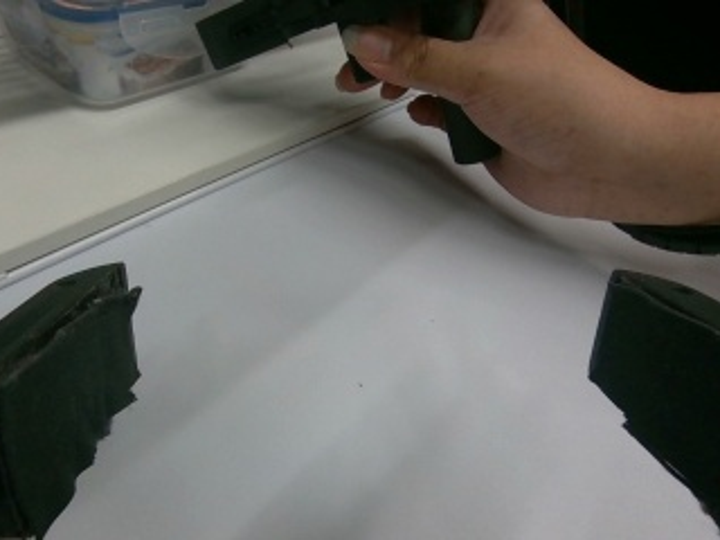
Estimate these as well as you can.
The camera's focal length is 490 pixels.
- please estimate depth for the point at (500, 237)
[millimetres]
- The point at (500, 237) sits about 258 mm away.
- Estimate the real-world distance between the point at (442, 109) and the point at (286, 322). [millimetres]
- Roughly 135 mm in a straight line.
- Does the camera see the point at (338, 304) at a greater distance than the point at (718, 424)? Answer yes or no.
- yes
- Which of the point at (286, 322) and the point at (442, 109) is the camera farther from?
- I think the point at (442, 109).
- is the point at (307, 167) further away than 600 mm from cam
Answer yes or no.
- no
- How much distance separates the camera from the point at (104, 194)? [millimetres]
- I'd estimate 188 mm.
- dist the point at (338, 304) to the point at (718, 424)? [millimetres]
- They're about 137 mm apart.
